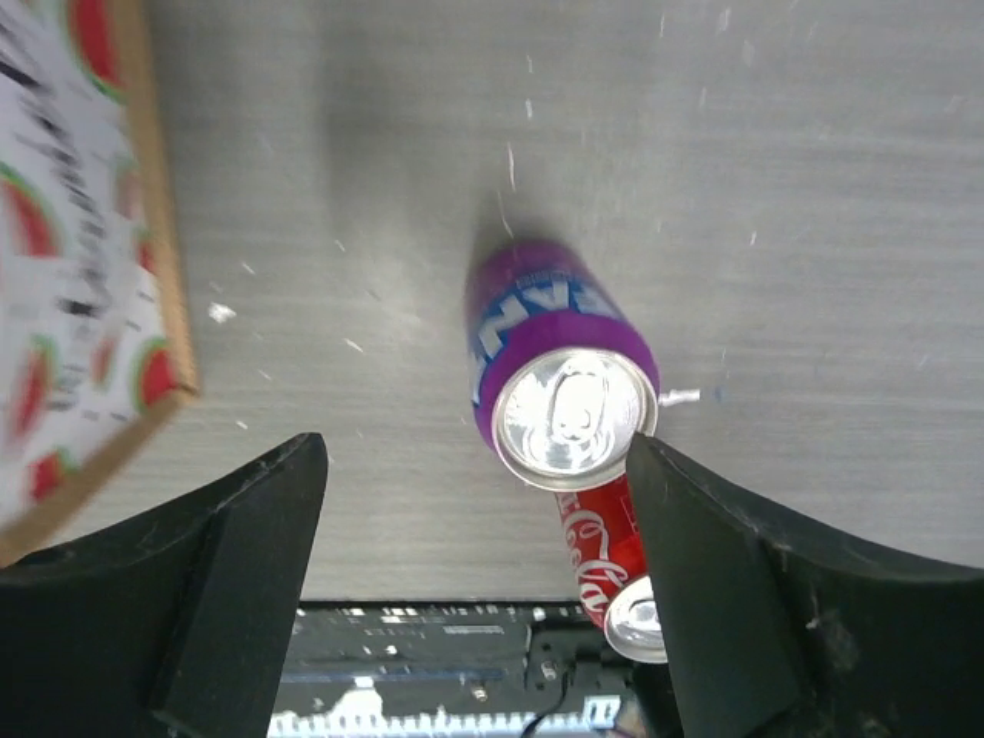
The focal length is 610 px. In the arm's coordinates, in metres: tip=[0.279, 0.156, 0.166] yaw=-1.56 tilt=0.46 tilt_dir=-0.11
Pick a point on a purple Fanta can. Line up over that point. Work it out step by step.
Purple Fanta can: at (565, 377)
Going straight down, the gripper lands at: (464, 325)
Gap right in the image ≈ 0.030 m
Gap up in the image ≈ 0.001 m
Image right, in the arm's axes = (cos(yaw), sin(yaw)) = (cos(-1.56), sin(-1.56)) = (0.011, -1.000)
Image up, in the arm's axes = (-sin(yaw), cos(yaw)) = (1.000, 0.011)
Move = gap right · image right + gap up · image up = 0.030 · (0.011, -1.000) + 0.001 · (1.000, 0.011) = (0.001, -0.030) m
Target = tip + move = (0.279, 0.156) + (0.001, -0.030) = (0.280, 0.126) m
Distance to move = √(0.001² + (-0.030)²) = 0.030 m
Already lined up (within 0.02 m)? 0.030 ≥ 0.02, so no
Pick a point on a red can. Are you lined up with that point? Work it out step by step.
Red can: at (595, 515)
Going straight down, the gripper lands at: (464, 325)
Gap right in the image ≈ 0.055 m
Gap up in the image ≈ -0.084 m
Image right, in the arm's axes = (cos(yaw), sin(yaw)) = (cos(-1.56), sin(-1.56)) = (0.011, -1.000)
Image up, in the arm's axes = (-sin(yaw), cos(yaw)) = (1.000, 0.011)
Move = gap right · image right + gap up · image up = 0.055 · (0.011, -1.000) + (-0.084) · (1.000, 0.011) = (-0.083, -0.056) m
Target = tip + move = (0.279, 0.156) + (-0.083, -0.056) = (0.196, 0.100) m
Distance to move = √((-0.083)² + (-0.056)²) = 0.100 m
Lined up (within 0.02 m)? 0.100 ≥ 0.02, so no
